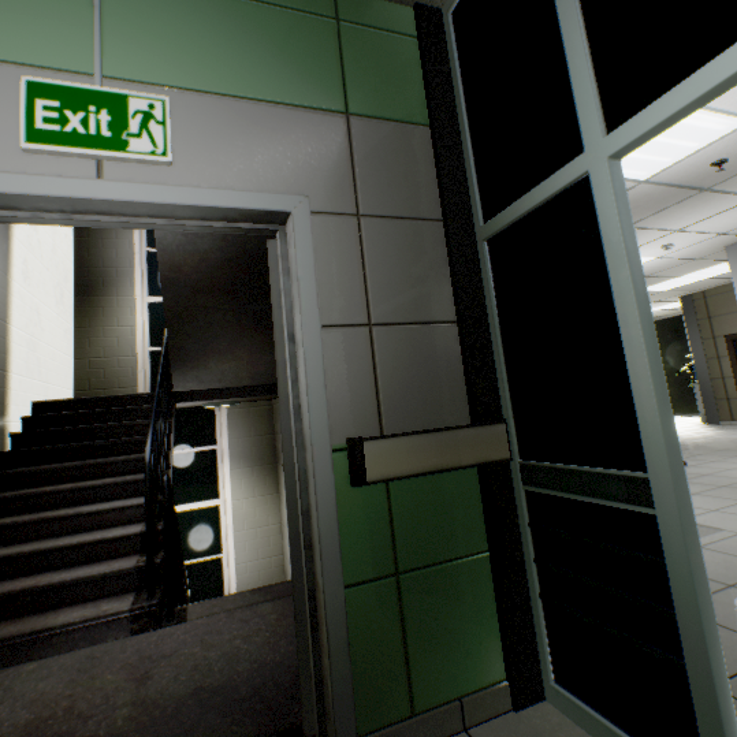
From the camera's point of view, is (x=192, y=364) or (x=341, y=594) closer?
(x=341, y=594)

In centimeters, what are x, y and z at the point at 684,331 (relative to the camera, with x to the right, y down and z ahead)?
(1012, -122, 1407)

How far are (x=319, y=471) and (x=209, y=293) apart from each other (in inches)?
129

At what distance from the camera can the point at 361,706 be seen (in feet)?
5.48

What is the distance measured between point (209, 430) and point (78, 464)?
3.44 metres

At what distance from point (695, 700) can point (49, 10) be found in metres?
3.14

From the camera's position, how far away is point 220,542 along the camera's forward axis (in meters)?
7.42

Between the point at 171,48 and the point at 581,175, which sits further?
the point at 171,48

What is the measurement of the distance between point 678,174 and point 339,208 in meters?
4.34

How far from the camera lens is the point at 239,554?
7.33m

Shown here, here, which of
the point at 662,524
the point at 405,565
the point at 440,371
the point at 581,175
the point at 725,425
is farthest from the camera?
the point at 725,425

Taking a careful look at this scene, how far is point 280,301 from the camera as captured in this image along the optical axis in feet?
6.50

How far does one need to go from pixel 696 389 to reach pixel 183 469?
12368 millimetres

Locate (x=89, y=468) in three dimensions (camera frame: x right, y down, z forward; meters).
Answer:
(-2.63, 0.93, 4.17)

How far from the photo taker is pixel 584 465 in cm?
164

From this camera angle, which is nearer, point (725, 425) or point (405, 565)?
point (405, 565)

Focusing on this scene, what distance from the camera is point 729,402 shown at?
10510 millimetres

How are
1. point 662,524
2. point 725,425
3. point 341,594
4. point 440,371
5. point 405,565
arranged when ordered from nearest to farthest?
point 662,524
point 341,594
point 405,565
point 440,371
point 725,425

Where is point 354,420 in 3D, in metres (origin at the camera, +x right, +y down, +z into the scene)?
(-0.06, 0.21, 1.79)

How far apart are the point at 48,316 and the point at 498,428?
242 inches

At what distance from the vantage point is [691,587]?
1.29 meters

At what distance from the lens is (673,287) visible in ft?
33.1

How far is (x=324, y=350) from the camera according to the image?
178 centimetres
